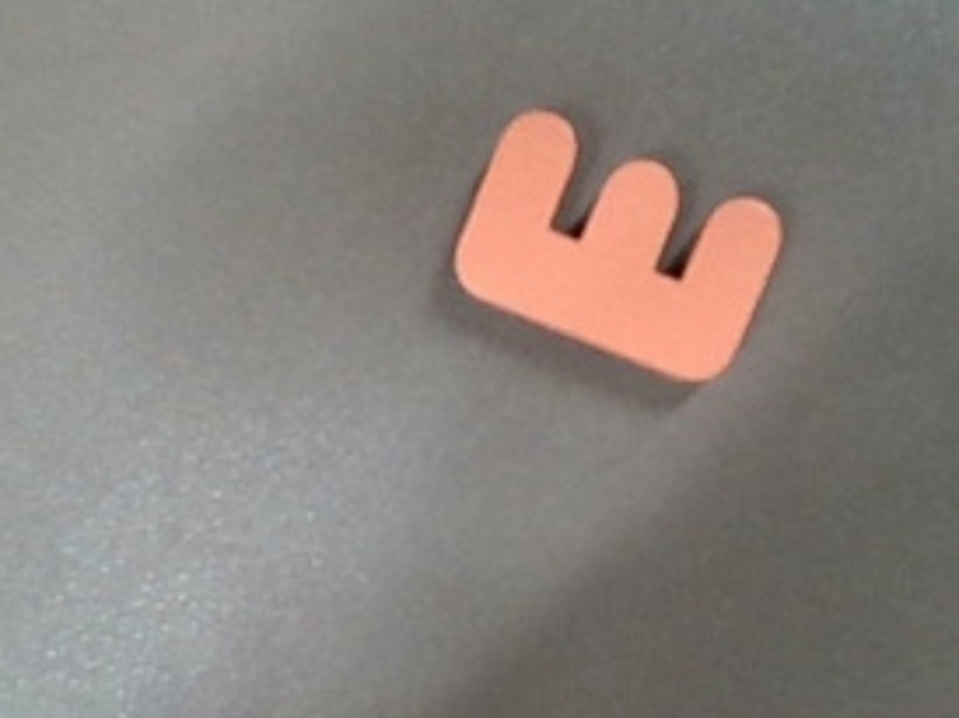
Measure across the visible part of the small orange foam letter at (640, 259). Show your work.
True span ≈ 3.1 cm
Opposite edges: (479, 191), (753, 307)
Span in pixels = √((753 - 479)² + (307 - 191)²) = 298 px
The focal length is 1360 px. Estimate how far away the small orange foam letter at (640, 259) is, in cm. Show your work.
Depth = focal length · true span / span in pixels = 1360 · 3.1 / 298 = 14.1 cm
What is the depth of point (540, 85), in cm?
15.0
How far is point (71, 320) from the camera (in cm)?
15.4
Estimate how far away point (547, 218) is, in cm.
14.4
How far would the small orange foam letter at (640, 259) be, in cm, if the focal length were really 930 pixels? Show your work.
Depth = focal length · true span / span in pixels = 930 · 3.1 / 298 = 9.7 cm
